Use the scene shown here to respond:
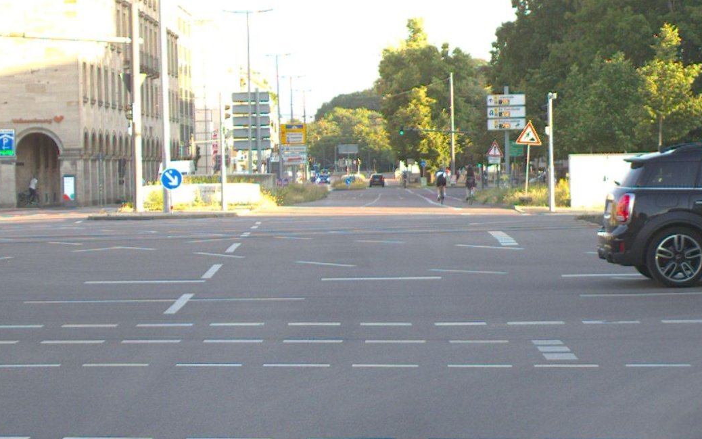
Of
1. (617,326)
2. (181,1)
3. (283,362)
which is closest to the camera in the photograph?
(283,362)

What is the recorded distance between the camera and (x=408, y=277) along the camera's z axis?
28.5 meters

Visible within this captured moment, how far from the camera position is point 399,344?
1974 cm

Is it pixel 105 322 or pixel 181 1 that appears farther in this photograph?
pixel 181 1

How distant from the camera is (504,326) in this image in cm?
2146

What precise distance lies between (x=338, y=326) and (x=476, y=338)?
172 centimetres

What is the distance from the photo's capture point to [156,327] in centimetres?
2157

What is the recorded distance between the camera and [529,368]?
17657mm

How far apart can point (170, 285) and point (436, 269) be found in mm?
3828

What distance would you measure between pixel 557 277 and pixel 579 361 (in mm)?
10021

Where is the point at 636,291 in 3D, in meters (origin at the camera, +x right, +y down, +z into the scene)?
(3.14, 0.79, 25.52)

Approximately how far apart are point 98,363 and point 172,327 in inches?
146

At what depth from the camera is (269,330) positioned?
69.7 feet

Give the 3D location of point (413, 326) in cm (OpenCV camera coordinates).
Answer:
(58, 99, 2156)

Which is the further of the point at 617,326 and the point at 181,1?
the point at 181,1

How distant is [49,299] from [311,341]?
5948 millimetres

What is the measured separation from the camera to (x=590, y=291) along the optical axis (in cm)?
2564

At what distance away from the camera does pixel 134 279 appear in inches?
1137

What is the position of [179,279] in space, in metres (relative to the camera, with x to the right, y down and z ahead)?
(-2.13, 0.74, 28.74)

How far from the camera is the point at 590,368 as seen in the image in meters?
17.7

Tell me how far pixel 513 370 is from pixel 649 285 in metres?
9.30

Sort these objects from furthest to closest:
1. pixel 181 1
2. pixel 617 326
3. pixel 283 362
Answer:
pixel 181 1
pixel 617 326
pixel 283 362
